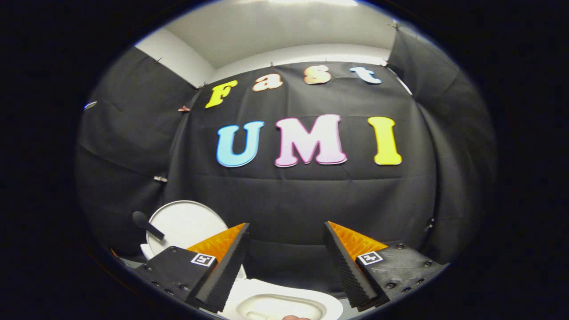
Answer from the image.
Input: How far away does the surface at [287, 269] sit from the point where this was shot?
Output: ~0.543 meters.
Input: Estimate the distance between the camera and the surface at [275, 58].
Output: ~1.381 meters.
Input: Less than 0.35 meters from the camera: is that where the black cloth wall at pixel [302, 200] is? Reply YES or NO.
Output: NO.
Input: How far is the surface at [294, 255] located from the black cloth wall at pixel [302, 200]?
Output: ~0.319 meters.
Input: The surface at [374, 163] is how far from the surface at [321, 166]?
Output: ~0.270 meters.
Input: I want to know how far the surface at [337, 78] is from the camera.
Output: ~0.838 meters.
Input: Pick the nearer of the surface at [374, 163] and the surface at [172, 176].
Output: The surface at [374, 163].
